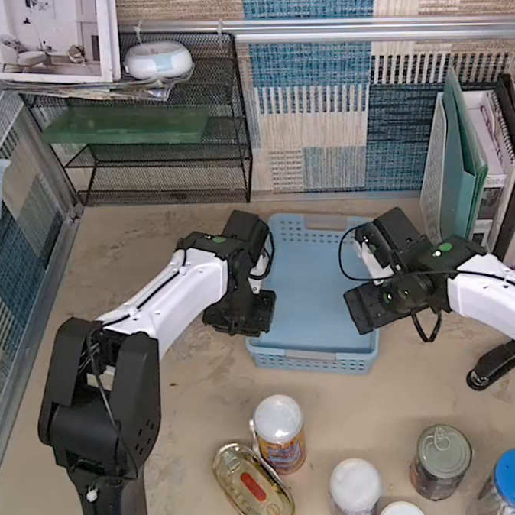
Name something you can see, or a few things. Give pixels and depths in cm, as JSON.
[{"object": "dark tomato tin can", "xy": [444, 455], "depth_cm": 78.4}, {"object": "white round device", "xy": [148, 59], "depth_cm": 87.8}, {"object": "black wire shelf", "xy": [166, 132], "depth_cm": 95.7}, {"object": "black binder in organizer", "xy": [509, 95], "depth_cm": 93.9}]
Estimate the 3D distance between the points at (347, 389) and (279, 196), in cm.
48.0
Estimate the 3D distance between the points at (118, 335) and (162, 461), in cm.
42.8
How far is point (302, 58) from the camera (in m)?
1.029
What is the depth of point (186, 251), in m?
0.675
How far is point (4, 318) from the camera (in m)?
1.027
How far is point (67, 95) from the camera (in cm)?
81.4
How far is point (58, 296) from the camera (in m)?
1.082
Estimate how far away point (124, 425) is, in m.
0.509
